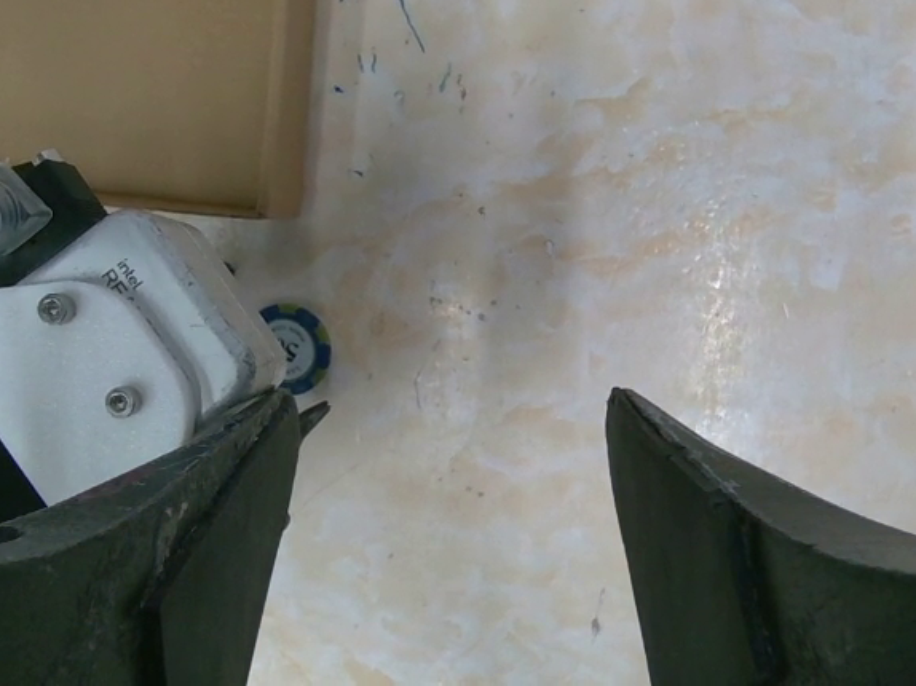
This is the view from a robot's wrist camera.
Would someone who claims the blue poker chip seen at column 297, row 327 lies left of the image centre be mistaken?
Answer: no
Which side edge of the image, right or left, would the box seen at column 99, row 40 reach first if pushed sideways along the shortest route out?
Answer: left
